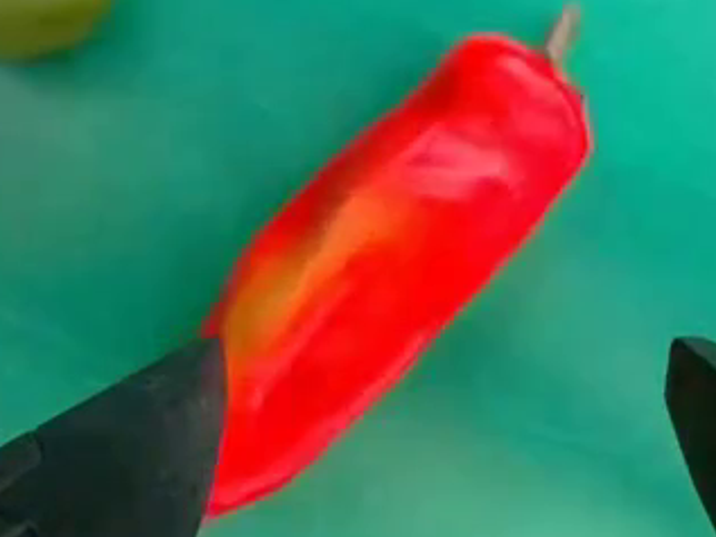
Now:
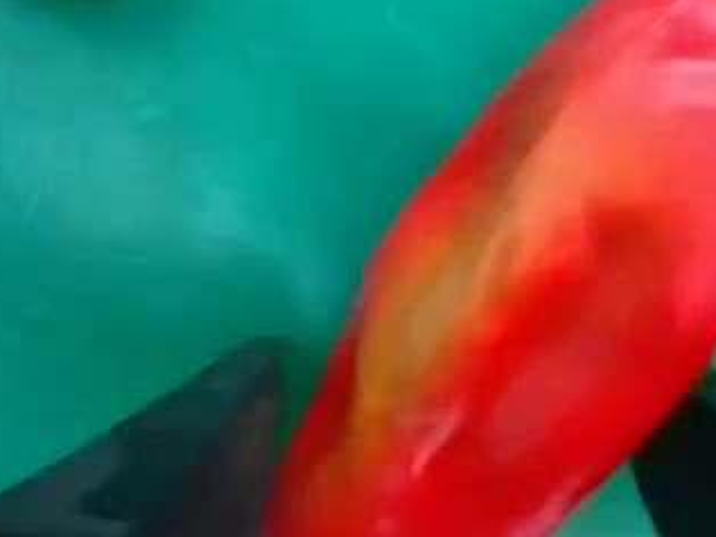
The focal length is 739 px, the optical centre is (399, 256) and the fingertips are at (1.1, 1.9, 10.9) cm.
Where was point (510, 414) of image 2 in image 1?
[316, 365]
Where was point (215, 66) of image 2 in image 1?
[141, 125]
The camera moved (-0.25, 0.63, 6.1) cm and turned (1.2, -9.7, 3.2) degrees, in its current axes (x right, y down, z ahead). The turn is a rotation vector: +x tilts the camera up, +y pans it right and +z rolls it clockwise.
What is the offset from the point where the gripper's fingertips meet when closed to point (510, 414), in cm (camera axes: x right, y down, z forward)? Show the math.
In image 1: (316, 365)
Lens distortion: small
With the camera's turn undone = (316, 365) rotated by (-1.2, 9.7, -3.2) degrees = (448, 381)
Disparity in x = 448 - 510 = -62 px
Pixels from centre = 448 - 399 = 49 px
Depth = (focal length × move right - pixels from centre × move ahead) / disparity = (739 × (-0.25) - 49 × 6.1) / (-62) = (-184.75 - 298.9) / (-62) = -483.65 / (-62) = 7.8 cm
Right of the camera = (x - centre x) × depth / focal length = (510 - 399) × 7.8 / 739 = 1.2 cm
Down from the camera = (y - centre y) × depth / focal length = (414 - 256) × 7.8 / 739 = 1.7 cm
Offset = (right, down, depth) - fingertips = (1.2, 1.7, 7.8) - (1.1, 1.9, 10.9) = (0.1, -0.2, -3.1) cm
If I closed now, would that point be between the fingertips? maybe
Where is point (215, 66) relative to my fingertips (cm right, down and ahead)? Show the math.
In image 1: (141, 125)
Lens distortion: small
With the camera's turn undone = (141, 125) rotated by (-1.2, 9.7, -3.2) degrees = (269, 157)
Disparity in y = 157 - 66 = 91 px
Pixels from centre = 157 - 256 = -99 px
Depth = (focal length × move down - pixels from centre × move ahead) / disparity = (739 × 0.63 - (-99) × 6.1) / 91 = (465.57 - (-603.9)) / 91 = 1069.47 / 91 = 11.8 cm
Right of the camera = (x - centre x) × depth / focal length = (215 - 399) × 11.8 / 739 = -2.9 cm
Down from the camera = (y - centre y) × depth / focal length = (66 - 256) × 11.8 / 739 = -3.0 cm
Offset = (right, down, depth) - fingertips = (-2.9, -3.0, 11.8) - (1.1, 1.9, 10.9) = (-4.0, -4.9, 0.9) cm
If I closed now, would that point be between the fingertips? no
